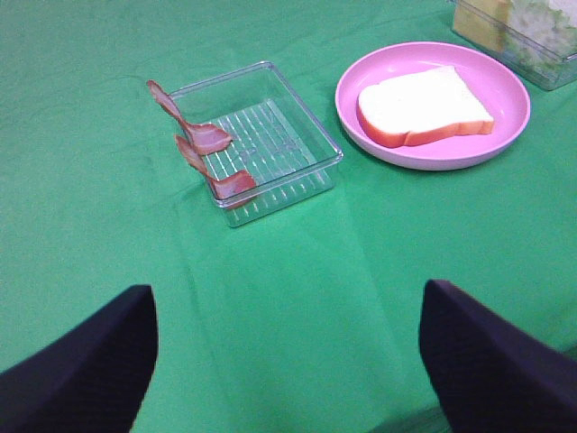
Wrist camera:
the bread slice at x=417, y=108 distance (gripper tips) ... 42.5 cm.
